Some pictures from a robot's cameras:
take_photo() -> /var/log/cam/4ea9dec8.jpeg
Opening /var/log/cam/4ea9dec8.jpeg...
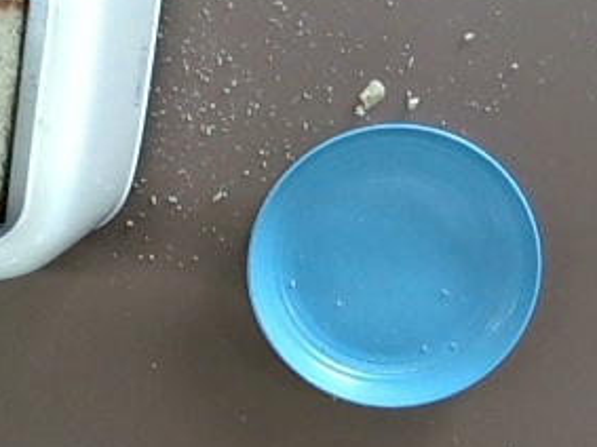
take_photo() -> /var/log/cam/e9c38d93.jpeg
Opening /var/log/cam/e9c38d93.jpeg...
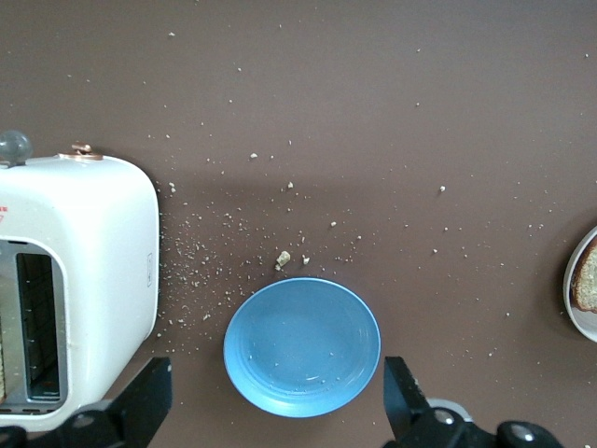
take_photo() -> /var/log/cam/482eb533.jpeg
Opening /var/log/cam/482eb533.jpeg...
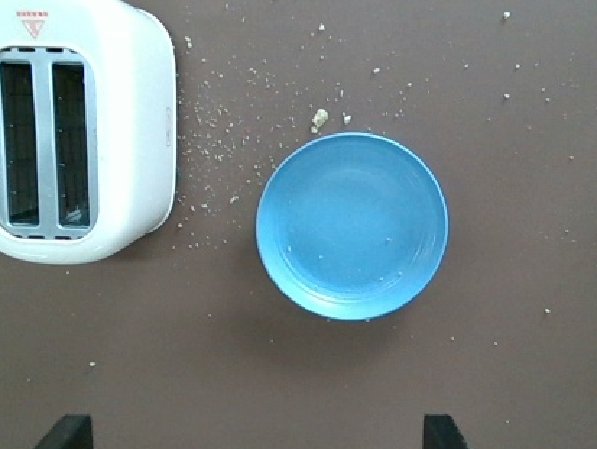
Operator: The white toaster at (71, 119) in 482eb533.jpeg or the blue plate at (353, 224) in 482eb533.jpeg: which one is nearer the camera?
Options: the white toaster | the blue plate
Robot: the white toaster
